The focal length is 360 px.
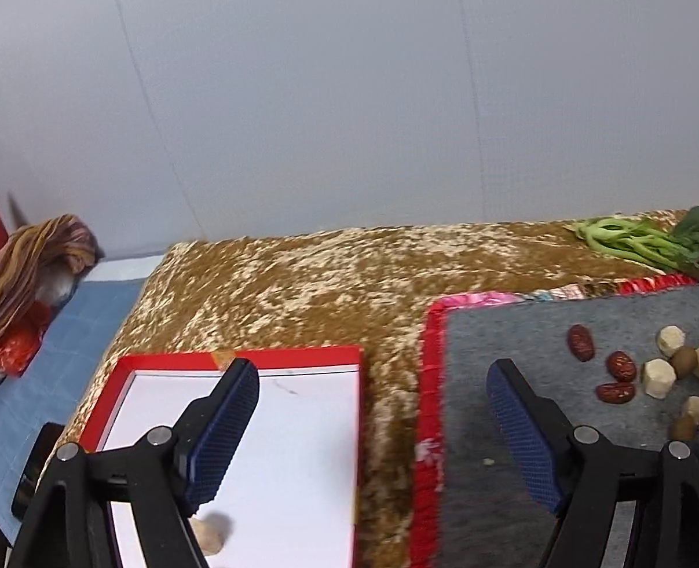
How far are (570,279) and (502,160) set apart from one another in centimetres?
14.6

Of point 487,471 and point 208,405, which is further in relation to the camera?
point 487,471

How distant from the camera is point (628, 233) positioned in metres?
0.284

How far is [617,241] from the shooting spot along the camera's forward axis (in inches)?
11.67

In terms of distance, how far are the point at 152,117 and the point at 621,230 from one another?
1.877 feet

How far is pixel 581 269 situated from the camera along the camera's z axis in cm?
29.0

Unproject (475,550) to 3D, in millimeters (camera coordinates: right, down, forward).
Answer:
(66, 151, 149)

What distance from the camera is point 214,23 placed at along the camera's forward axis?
0.290 m

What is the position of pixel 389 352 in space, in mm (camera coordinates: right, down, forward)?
(32, 56, 284)

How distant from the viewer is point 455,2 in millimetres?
244

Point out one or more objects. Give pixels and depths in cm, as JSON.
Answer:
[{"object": "red-rimmed white tray", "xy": [285, 431], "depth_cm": 25.1}, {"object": "gold cloth", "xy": [319, 281], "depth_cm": 37.0}]

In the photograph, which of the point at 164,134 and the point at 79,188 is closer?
the point at 164,134

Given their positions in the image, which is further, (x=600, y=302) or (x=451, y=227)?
(x=451, y=227)

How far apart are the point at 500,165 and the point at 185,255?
42.3cm

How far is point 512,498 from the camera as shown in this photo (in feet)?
0.559

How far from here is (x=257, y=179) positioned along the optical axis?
41.2 centimetres

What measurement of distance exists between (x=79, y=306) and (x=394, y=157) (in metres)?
0.551

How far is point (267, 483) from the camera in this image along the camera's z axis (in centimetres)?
21.9
